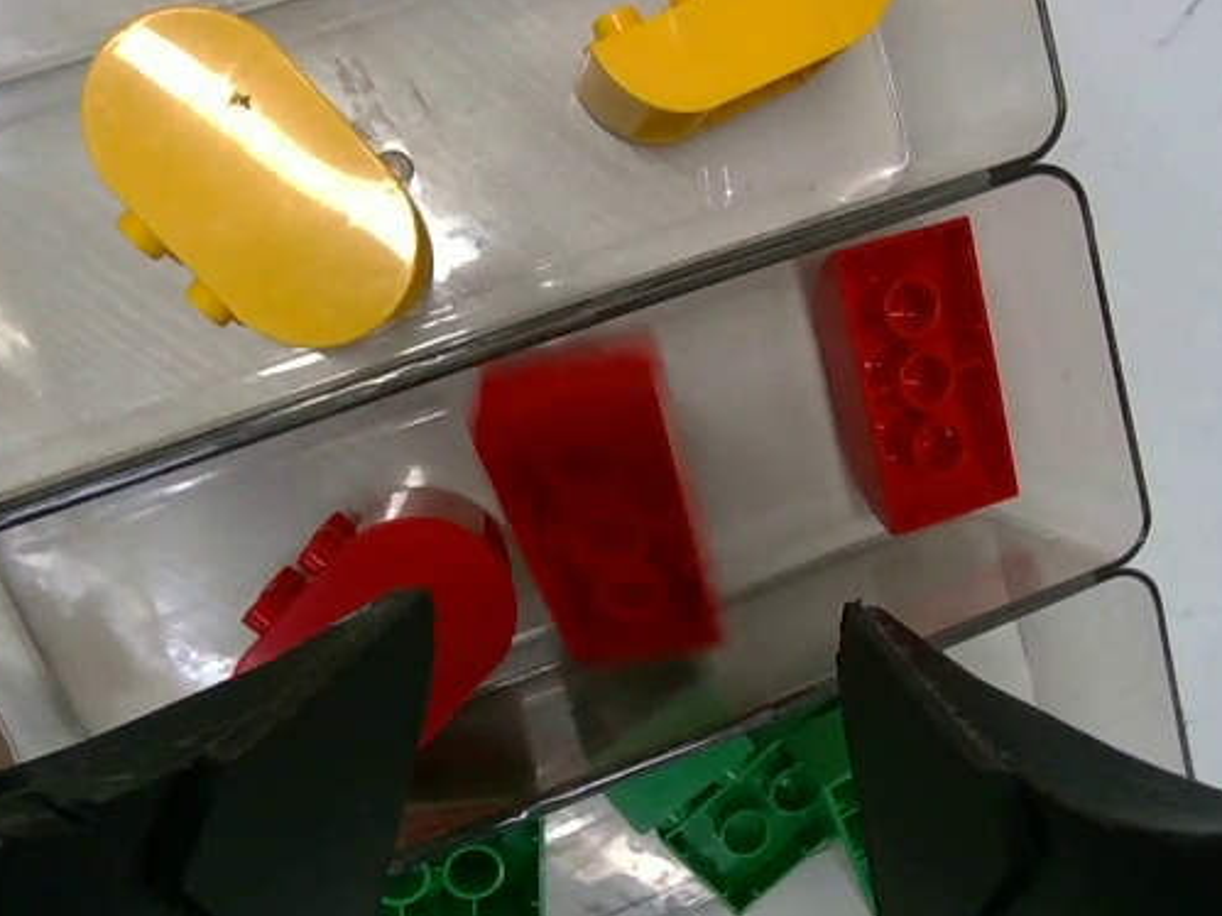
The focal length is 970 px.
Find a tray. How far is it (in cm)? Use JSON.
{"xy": [57, 371], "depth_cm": 19.6}
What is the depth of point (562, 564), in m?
0.193
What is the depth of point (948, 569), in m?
0.232
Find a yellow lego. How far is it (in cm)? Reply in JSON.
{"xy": [241, 180], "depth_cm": 16.7}
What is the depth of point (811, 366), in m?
0.228
